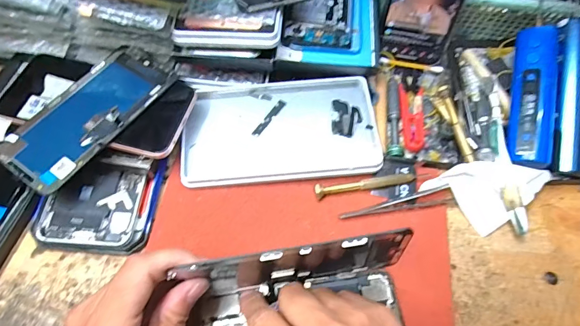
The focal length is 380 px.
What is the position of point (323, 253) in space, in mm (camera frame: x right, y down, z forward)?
(26, 70, 294)

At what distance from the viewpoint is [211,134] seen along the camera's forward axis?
36.7 cm

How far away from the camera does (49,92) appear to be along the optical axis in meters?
0.354

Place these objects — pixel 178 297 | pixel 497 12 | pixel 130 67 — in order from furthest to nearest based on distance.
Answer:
pixel 497 12
pixel 130 67
pixel 178 297

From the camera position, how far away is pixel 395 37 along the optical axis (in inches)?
16.05

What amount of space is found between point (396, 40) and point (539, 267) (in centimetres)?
25.6

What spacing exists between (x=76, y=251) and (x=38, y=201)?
0.054m

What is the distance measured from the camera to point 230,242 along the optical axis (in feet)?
1.077

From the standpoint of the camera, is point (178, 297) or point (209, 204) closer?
point (178, 297)

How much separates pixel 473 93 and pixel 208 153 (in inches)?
11.23

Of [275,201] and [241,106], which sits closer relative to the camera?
[275,201]

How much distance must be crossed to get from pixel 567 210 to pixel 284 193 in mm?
264

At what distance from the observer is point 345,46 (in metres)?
0.380

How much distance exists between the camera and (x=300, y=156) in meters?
0.361

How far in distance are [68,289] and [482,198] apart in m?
0.357

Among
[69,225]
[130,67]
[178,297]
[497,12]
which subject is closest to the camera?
[178,297]

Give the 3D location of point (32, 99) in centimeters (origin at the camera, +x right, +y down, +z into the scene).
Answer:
(-23.3, -5.7, 34.4)

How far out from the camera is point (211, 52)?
37.3 centimetres

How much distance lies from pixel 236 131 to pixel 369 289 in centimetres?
18.7

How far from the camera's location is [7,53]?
0.372 meters

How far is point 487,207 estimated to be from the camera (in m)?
0.339

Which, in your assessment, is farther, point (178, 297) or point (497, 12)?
point (497, 12)

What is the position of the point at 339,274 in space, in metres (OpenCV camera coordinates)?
(0.038, 0.085, 0.292)
